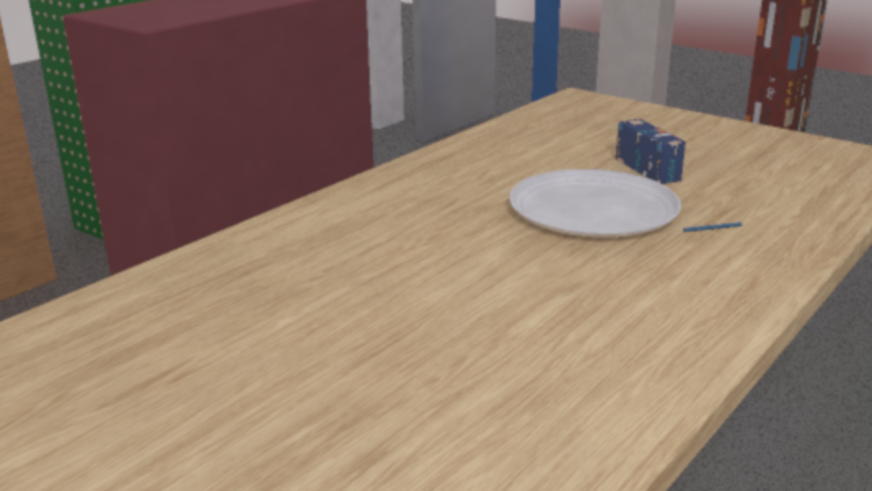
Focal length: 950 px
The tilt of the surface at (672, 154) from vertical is 0 deg.
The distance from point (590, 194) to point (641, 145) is 11 cm.
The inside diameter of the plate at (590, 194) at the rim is 19 cm.
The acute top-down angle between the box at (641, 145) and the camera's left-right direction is 68 deg.
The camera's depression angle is 25 deg.
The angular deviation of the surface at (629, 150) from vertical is 0 deg.
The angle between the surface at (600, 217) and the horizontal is 0 deg.
